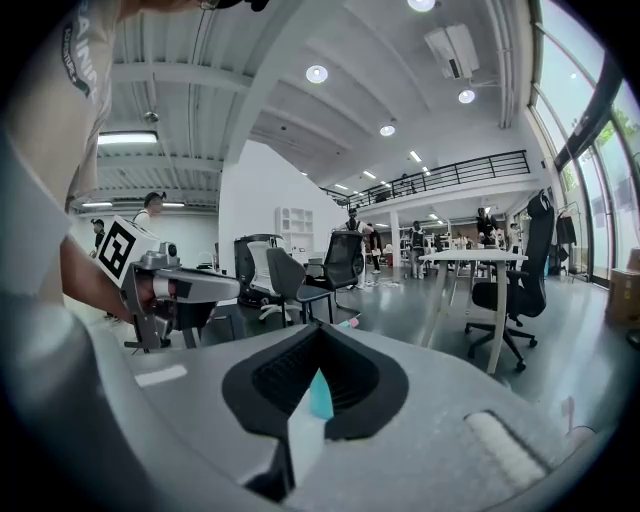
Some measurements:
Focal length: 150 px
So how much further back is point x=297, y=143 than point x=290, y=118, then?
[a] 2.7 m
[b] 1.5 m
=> b
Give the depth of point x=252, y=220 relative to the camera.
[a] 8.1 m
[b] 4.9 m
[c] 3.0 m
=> c
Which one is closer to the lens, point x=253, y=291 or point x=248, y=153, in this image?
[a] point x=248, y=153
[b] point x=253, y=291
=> b
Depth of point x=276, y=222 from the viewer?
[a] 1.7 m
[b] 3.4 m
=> b
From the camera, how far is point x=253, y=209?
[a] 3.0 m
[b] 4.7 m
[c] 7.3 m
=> a
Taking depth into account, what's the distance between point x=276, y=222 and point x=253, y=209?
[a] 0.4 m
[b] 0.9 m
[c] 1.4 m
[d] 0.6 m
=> d
